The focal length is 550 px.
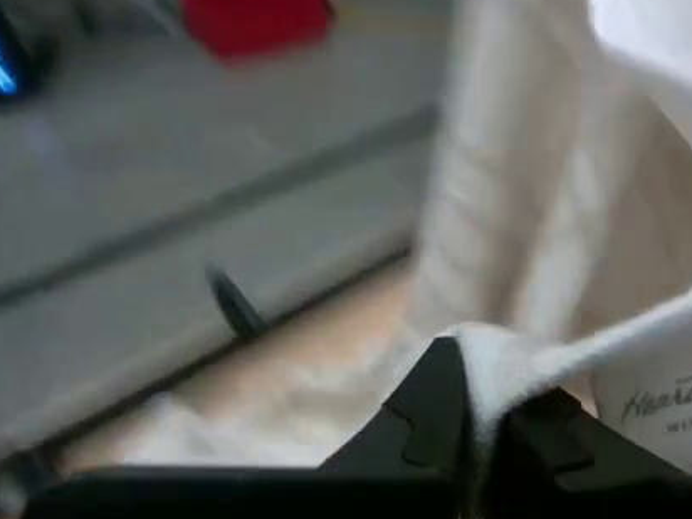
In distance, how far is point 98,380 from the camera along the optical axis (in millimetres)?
1384

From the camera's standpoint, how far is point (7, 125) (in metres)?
2.393

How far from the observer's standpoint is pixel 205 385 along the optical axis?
1.426 ft

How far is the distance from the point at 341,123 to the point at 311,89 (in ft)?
1.047

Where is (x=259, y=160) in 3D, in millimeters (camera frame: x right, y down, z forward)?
(-310, -361, 2027)

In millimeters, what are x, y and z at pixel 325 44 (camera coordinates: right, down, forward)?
(-97, -1060, 2712)

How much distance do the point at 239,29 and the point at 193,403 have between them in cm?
251.2

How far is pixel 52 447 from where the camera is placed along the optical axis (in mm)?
399

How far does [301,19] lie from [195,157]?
1.077m

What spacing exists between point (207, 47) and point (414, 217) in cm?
155.0

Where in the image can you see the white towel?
[645, 162]

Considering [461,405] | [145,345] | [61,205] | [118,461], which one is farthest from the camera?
[61,205]

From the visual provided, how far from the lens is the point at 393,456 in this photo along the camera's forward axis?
0.194 ft

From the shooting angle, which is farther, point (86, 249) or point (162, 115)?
point (162, 115)

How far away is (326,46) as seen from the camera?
2694 millimetres

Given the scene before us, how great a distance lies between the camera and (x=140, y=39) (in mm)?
2947

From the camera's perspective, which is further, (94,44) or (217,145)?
(94,44)

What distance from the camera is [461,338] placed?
0.099m
